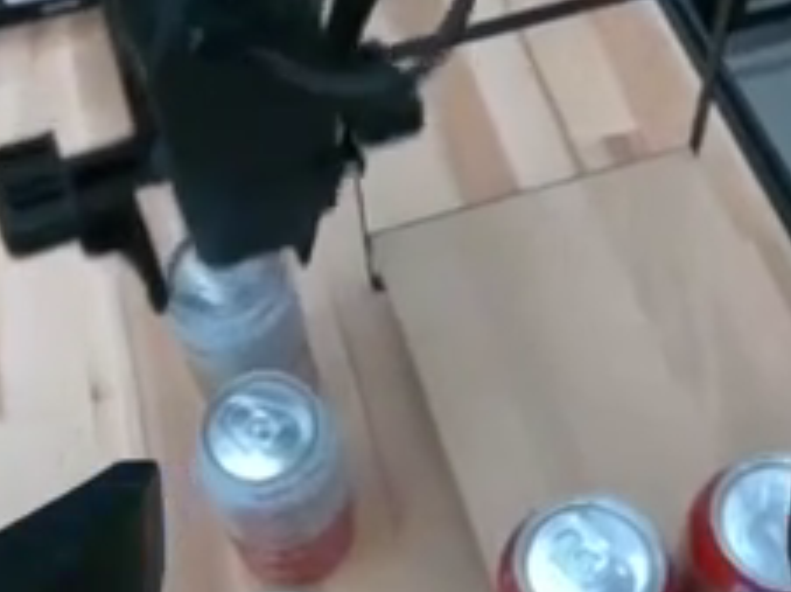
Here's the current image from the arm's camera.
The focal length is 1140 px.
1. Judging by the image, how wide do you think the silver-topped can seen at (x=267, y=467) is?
approx. 0.062 m
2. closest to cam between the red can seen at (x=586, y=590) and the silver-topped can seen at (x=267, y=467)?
the red can
